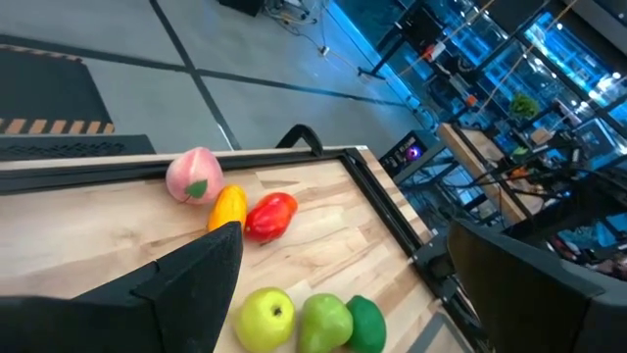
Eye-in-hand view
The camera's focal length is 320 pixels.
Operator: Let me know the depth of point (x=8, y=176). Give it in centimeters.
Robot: approximately 34.1 centimeters
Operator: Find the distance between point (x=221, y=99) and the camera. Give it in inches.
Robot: approximately 88.2 inches
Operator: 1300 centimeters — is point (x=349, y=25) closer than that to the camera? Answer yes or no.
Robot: yes
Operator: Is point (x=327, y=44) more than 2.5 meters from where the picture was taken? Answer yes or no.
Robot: yes
